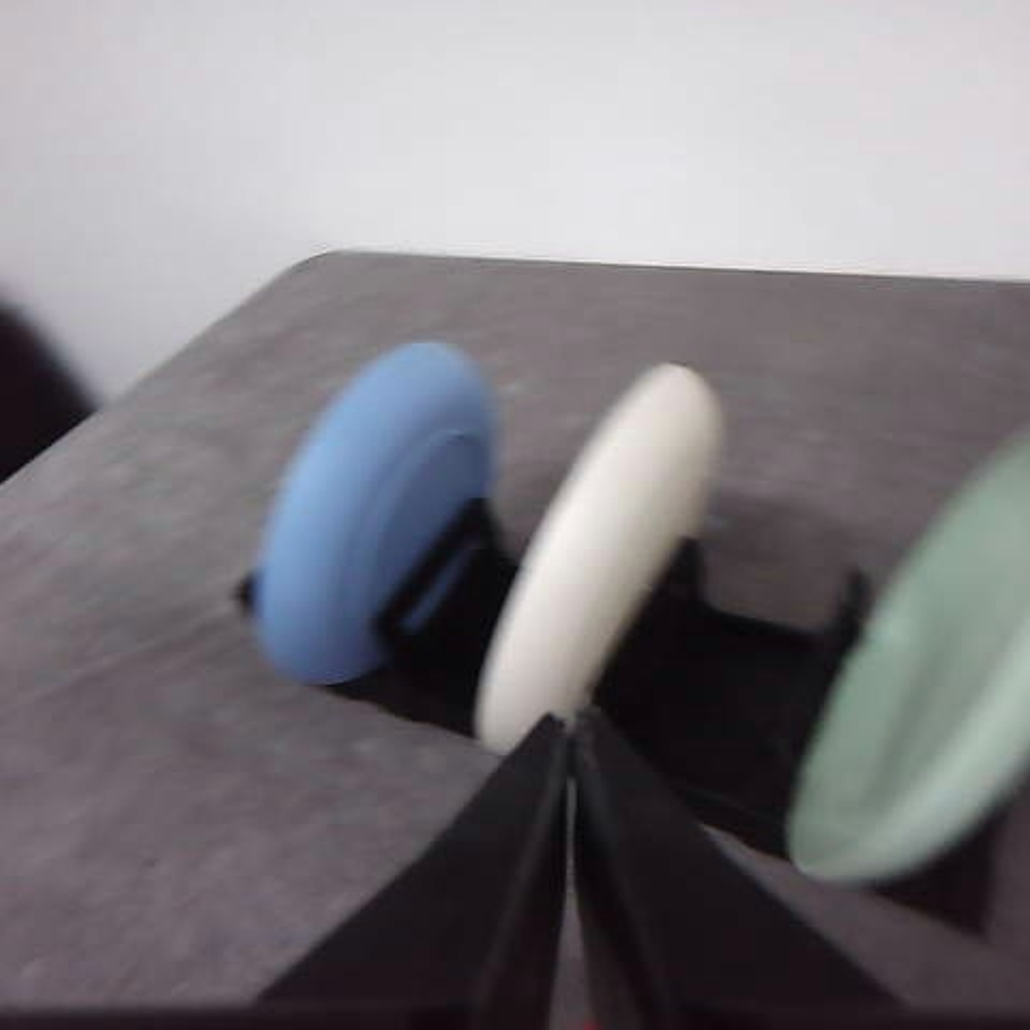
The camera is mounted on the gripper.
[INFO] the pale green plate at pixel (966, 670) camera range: 42 centimetres
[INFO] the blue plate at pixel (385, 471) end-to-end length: 18 centimetres
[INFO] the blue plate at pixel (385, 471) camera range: 46 centimetres
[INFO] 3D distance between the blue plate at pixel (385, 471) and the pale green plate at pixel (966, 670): 28 centimetres
